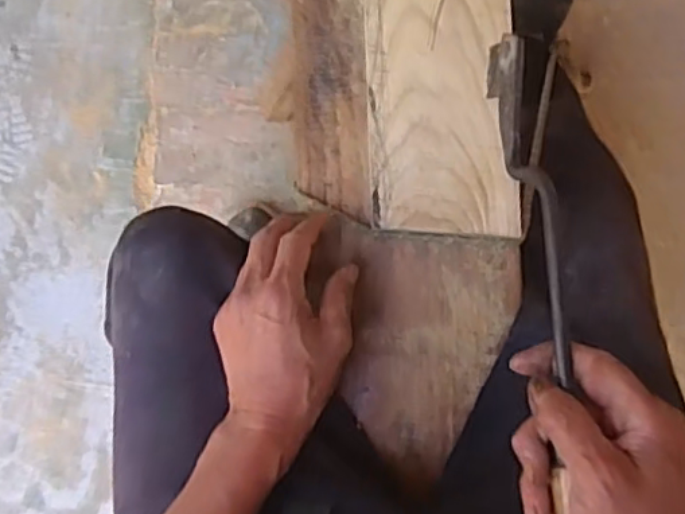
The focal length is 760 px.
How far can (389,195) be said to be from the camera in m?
0.588

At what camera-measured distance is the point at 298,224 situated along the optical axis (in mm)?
567

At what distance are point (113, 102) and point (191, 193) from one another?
0.188 meters

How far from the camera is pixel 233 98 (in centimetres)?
113.8

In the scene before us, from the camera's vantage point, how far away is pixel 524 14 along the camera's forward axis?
0.926 meters

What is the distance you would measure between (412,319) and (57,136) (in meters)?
0.762

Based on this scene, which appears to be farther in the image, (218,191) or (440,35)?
(218,191)

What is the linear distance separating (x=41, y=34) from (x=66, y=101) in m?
0.118

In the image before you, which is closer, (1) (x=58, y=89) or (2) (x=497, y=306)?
(2) (x=497, y=306)

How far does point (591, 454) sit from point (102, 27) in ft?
3.322

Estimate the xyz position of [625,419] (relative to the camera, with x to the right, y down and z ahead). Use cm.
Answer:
(14.9, 8.4, 41.3)

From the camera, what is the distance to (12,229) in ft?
3.748

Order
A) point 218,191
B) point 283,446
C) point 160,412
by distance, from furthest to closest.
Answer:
point 218,191 > point 160,412 > point 283,446

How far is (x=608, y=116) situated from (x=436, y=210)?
26.35 inches

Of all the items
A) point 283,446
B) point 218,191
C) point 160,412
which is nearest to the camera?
point 283,446

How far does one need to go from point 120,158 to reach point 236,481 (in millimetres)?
768

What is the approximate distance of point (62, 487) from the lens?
1.116m

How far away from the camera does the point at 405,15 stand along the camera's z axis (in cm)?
58.7

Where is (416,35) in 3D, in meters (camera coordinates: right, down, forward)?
(0.059, -0.177, 0.587)

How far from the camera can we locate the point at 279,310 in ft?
1.670

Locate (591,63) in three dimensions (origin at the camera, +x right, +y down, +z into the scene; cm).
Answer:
(38.8, -30.2, 115.0)

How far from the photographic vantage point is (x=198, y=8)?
45.31 inches

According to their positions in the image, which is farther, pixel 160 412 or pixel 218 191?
pixel 218 191
